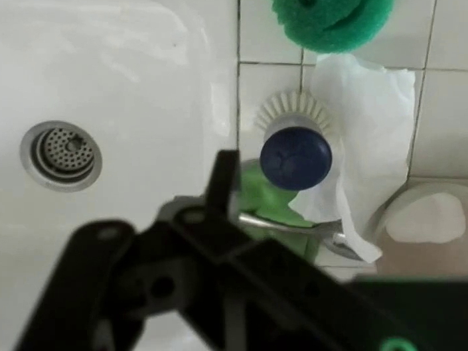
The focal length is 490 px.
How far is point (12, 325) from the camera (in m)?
0.61
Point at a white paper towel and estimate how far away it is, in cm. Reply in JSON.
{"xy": [365, 93], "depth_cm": 41.2}
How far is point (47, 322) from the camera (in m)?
0.08
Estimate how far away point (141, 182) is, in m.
0.69
